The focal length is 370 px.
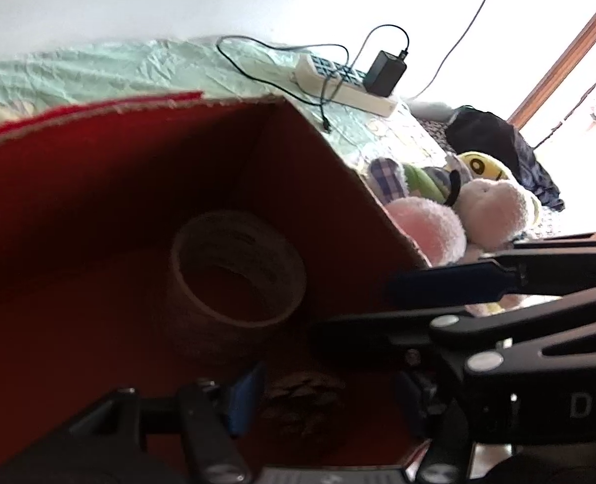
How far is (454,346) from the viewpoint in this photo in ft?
0.272

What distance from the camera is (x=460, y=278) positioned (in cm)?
14.2

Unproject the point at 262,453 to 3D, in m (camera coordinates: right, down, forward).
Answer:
(-0.024, 0.124, 0.192)

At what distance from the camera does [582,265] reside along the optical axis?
0.109 metres

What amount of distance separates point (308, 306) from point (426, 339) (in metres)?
0.150

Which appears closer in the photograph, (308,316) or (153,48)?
(308,316)

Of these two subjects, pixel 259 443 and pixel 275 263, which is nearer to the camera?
pixel 259 443

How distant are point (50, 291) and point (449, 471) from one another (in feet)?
0.824

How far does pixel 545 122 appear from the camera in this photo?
1.323 meters

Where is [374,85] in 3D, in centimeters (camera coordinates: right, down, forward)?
(11.2, -24.2, 51.9)

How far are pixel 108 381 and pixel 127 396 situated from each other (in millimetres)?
128

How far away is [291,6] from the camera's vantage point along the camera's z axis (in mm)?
550

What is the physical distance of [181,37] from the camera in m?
0.506

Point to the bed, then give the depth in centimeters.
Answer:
(76, 72), 37.3 centimeters

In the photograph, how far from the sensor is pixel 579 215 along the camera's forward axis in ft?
7.243

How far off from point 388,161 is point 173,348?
0.233 metres

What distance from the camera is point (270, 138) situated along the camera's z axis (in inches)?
8.99

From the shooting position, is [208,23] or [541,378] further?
[208,23]
